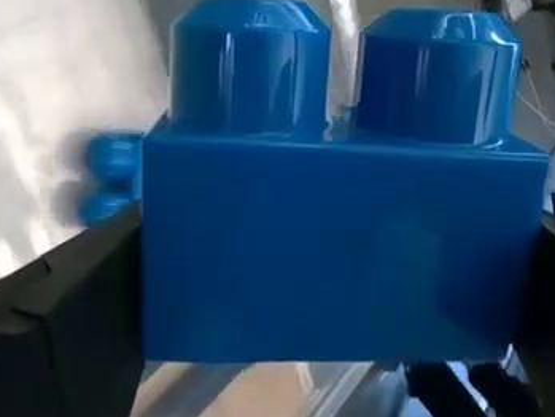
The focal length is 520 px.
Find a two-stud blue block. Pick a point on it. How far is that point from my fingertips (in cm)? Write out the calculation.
Where the fingertips would meet: at (316, 224), depth: about 10.9 cm
Two-stud blue block: at (341, 229), depth: about 8.4 cm
Forward = object depth - fingertip depth = 8.4 - 10.9 = -2.5 cm
Right of the fingertips: about 0.2 cm
Down from the fingertips: about -0.3 cm
Distance = sqrt(forward^2 + right^2 + down^2) = sqrt((-2.5)^2 + 0.2^2 + (-0.3)^2) = 2.5 cm
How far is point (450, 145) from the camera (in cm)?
8.3
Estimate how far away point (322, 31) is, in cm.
8.6
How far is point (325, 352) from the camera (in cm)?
8.9
